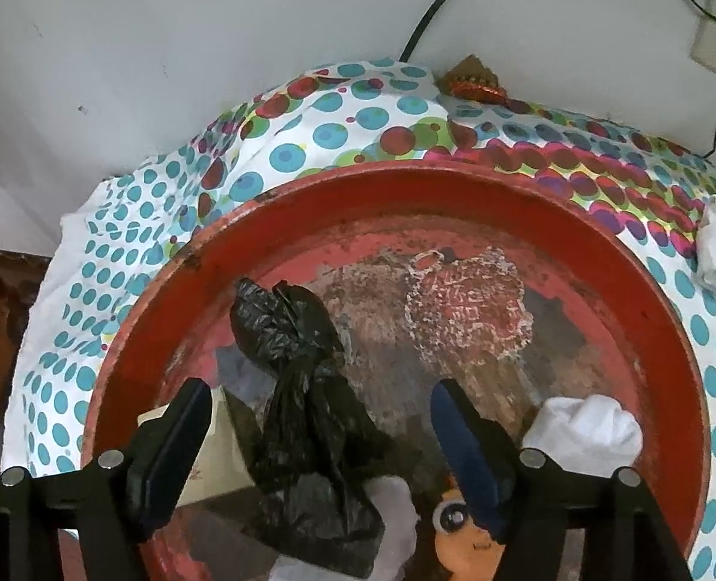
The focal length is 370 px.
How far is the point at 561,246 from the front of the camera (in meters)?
0.205

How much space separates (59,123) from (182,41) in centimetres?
29.7

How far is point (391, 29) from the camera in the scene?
276 millimetres

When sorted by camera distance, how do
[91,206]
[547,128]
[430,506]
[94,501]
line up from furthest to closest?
[91,206] > [547,128] > [430,506] > [94,501]

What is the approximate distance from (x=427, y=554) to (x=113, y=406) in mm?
171

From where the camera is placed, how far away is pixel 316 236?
0.225 m

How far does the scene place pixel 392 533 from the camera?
0.383 ft

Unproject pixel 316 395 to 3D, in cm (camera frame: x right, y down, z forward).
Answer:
(-1.5, 4.1, 13.9)

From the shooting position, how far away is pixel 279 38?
29.3 centimetres

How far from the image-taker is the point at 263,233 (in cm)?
20.5

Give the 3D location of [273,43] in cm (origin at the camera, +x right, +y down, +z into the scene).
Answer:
(-7.7, -24.4, 30.0)

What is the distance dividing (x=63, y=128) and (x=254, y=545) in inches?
24.31

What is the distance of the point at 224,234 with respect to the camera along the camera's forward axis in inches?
7.46

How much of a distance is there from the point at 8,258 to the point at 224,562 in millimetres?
1485

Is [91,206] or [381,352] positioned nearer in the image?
[381,352]

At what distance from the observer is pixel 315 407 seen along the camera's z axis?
135 millimetres

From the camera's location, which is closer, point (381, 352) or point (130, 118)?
point (381, 352)

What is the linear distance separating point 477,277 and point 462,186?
0.180 feet

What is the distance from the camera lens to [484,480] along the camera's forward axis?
74 millimetres

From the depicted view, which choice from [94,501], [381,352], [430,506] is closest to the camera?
[94,501]

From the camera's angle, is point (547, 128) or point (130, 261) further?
point (130, 261)

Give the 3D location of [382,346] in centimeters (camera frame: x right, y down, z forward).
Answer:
(1.3, 3.0, 19.5)

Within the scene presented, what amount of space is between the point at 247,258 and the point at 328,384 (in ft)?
0.324
